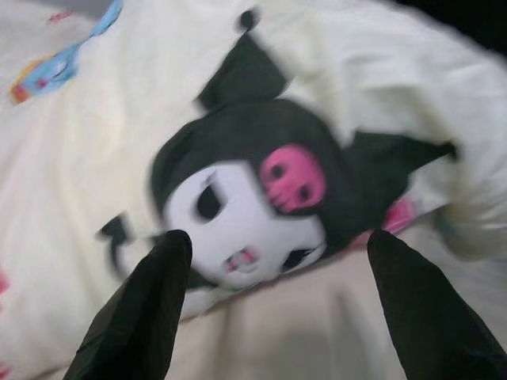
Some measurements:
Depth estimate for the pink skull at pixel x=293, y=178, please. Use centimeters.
18.9
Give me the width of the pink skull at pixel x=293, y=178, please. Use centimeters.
3.4
